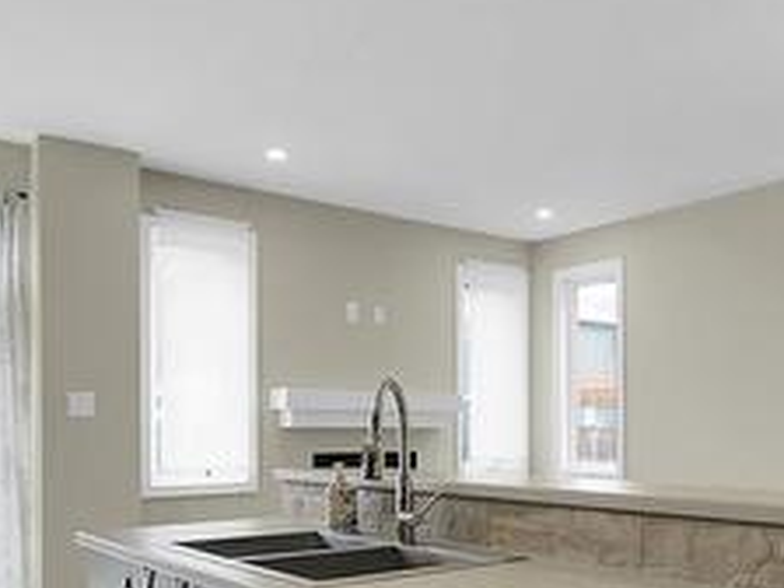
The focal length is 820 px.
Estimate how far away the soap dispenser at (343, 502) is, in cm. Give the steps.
Edges: (341, 463), (342, 533)
Actual size ≈ 21.6 cm
Size in the image = √((342 - 341)² + (533 - 463)²) = 70 px
Distance = focal length × actual size / size in the image = 820 × 21.6 / 70 = 253.0 cm
